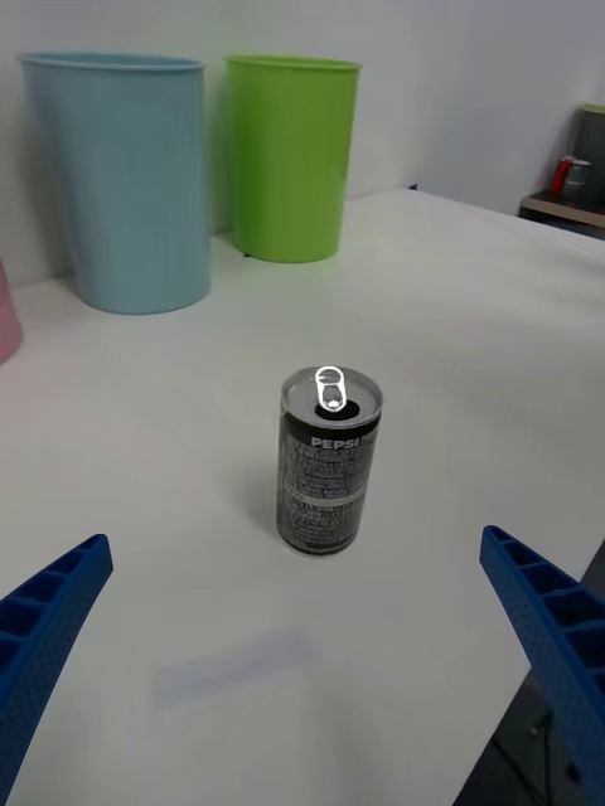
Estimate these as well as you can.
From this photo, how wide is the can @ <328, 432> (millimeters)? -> 49 mm.
